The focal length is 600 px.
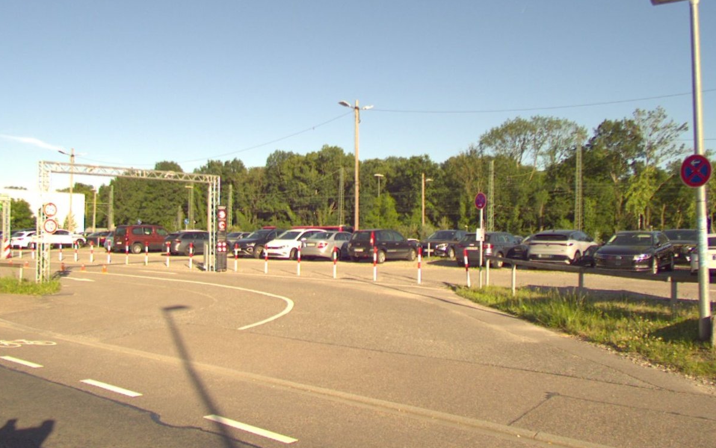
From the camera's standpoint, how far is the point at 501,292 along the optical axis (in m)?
15.0

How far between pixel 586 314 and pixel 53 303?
1140cm

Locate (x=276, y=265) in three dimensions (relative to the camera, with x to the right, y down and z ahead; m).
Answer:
(-3.83, 1.89, 27.79)

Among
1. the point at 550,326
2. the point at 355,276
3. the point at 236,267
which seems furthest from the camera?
the point at 236,267

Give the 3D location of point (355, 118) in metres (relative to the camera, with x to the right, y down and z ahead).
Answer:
(-0.16, -5.62, 32.92)

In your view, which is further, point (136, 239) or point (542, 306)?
point (136, 239)

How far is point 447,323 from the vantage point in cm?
1093

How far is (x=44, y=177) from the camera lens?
16.6m

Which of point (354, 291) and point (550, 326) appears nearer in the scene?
point (550, 326)

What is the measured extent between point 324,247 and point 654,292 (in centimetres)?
1505

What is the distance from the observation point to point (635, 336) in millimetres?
8888

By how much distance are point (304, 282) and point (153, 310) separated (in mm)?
6763

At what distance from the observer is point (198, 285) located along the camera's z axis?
57.3ft

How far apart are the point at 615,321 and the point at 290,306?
635cm

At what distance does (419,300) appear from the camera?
47.3 ft

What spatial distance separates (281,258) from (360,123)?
8744 mm

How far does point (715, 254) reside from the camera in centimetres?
1948

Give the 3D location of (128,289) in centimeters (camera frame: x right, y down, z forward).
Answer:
(-650, 182, 1643)

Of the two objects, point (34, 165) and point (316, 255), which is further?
point (316, 255)

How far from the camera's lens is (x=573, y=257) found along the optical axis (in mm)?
22554

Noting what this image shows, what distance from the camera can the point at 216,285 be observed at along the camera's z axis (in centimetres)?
1759

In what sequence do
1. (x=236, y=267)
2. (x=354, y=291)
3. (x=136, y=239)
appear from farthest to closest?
(x=136, y=239), (x=236, y=267), (x=354, y=291)

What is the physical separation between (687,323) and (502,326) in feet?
8.94
